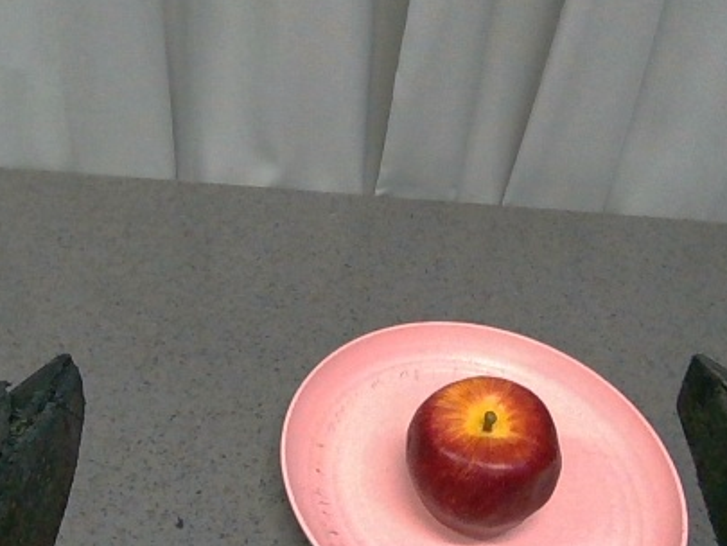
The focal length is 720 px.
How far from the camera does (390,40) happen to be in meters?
0.641

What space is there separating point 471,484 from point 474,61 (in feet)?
1.329

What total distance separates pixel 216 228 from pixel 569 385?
333 mm

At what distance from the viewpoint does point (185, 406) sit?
469 mm

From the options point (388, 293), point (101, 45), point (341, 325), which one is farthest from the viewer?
point (101, 45)

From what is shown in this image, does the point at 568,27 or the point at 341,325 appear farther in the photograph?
the point at 568,27

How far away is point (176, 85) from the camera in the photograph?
66.9 cm

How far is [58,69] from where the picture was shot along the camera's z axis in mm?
647

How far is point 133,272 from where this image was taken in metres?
0.582

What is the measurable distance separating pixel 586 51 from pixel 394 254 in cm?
24.1

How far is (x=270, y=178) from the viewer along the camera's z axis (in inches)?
28.36

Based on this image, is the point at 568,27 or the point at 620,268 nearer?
the point at 568,27

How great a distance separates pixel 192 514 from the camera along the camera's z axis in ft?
1.324

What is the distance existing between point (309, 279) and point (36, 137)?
12.90 inches

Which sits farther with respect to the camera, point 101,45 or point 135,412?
point 101,45

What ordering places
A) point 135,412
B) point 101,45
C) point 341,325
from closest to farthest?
point 135,412 → point 341,325 → point 101,45

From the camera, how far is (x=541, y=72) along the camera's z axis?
2.140 ft

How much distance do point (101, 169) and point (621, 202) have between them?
52.7 centimetres

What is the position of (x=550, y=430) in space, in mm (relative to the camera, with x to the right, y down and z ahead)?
(97, 82, 388)

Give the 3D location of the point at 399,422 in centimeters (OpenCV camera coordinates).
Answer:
(2.2, 9.6, 46.6)

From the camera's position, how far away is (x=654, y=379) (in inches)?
21.37

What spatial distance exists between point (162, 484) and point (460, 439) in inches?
6.95

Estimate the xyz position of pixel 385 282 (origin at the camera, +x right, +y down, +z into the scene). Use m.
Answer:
(0.017, 0.008, 0.604)
